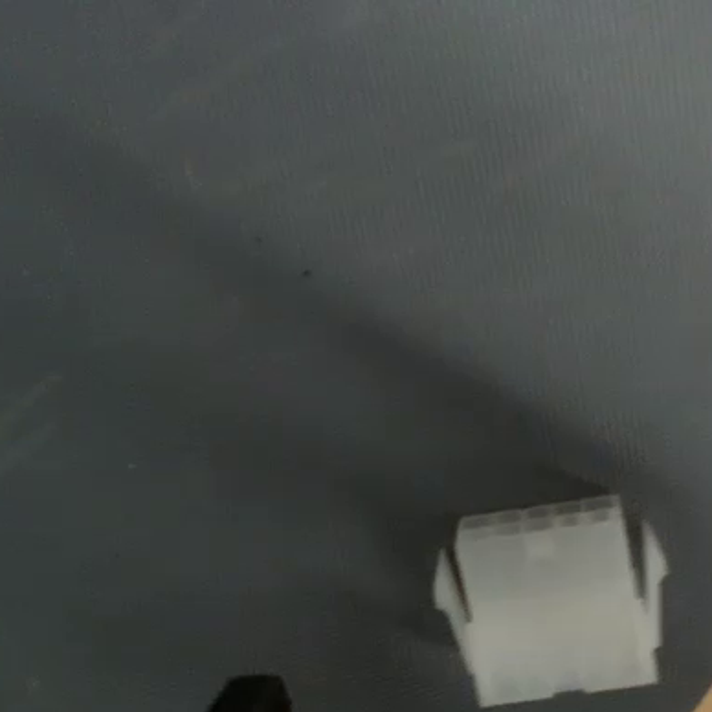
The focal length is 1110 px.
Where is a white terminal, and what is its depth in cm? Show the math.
Location: (555, 599)
Opposite edges: (446, 618), (662, 584)
Size in pixels = √((662 - 446)² + (618 - 584)²) = 219 px
Real size ≈ 3.1 cm
Depth = focal length × real size / size in pixels = 1110 × 3.1 / 219 = 15.7 cm
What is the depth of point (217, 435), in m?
0.155
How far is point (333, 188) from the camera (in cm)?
14.3
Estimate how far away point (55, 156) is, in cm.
14.3
